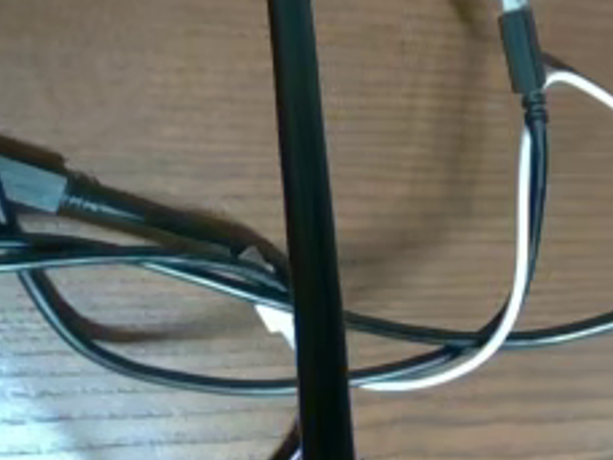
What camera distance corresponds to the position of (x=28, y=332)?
230 millimetres

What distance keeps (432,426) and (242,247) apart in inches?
3.67

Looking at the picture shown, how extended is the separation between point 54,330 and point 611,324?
19.3cm

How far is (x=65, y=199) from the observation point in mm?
226

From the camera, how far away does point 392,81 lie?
26.1cm

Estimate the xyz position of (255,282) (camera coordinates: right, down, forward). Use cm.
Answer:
(-1.4, 1.5, 25.0)

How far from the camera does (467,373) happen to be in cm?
29.1

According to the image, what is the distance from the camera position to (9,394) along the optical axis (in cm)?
23.1

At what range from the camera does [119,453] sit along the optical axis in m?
0.25

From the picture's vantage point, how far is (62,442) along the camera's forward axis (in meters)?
0.24

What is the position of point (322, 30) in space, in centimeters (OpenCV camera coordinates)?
(0.5, -5.7, 24.9)

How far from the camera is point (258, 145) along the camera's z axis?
0.25m

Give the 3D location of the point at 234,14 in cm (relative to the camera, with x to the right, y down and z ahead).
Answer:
(-2.0, -5.9, 23.8)

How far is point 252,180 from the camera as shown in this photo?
249 mm

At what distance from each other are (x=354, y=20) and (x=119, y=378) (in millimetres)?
122
